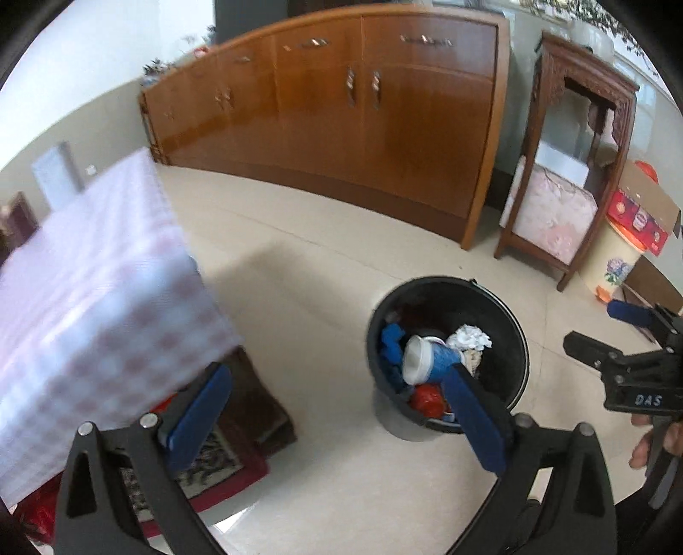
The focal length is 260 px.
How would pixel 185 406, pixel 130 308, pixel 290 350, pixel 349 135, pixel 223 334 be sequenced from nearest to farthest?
1. pixel 185 406
2. pixel 130 308
3. pixel 223 334
4. pixel 290 350
5. pixel 349 135

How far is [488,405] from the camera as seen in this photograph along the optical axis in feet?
0.241

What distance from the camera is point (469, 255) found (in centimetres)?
80.0

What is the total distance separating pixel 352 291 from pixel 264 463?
49.0 centimetres

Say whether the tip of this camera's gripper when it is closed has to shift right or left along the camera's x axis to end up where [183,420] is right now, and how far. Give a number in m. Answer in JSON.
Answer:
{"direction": "left", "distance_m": 0.049}

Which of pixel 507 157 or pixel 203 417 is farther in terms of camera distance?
pixel 507 157

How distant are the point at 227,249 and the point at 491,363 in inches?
34.11

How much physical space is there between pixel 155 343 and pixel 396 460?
18.79 inches

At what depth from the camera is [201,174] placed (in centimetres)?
144.0

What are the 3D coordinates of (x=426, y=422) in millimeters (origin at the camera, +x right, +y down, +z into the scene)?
(109, 154, 264)

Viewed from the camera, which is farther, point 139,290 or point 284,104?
point 284,104

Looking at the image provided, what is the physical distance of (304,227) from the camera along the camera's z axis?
3.054 feet

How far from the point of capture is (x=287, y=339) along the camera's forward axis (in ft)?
2.050

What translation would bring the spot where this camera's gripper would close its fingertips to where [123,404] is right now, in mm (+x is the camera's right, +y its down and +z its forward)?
(-165, 54, 10)

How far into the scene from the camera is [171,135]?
1.407 m

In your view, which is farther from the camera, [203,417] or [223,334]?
[223,334]

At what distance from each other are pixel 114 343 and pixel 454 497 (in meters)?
0.583

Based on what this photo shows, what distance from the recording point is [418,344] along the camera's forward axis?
0.381m

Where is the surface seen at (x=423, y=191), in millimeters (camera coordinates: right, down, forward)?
(294, -324, 773)

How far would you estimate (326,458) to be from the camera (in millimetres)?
438

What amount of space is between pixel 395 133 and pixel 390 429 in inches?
31.33

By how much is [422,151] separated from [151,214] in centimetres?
74.3

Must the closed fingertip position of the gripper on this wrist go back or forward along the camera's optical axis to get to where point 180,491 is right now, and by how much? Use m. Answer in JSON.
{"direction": "back", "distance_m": 0.087}

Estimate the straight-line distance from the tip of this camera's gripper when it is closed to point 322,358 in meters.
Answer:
0.472

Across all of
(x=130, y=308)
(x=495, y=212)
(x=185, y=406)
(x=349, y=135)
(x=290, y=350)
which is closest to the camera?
(x=185, y=406)

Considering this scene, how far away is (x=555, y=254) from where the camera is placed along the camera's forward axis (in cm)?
62.8

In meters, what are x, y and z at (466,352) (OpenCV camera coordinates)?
(0.227, 0.105, 0.395)
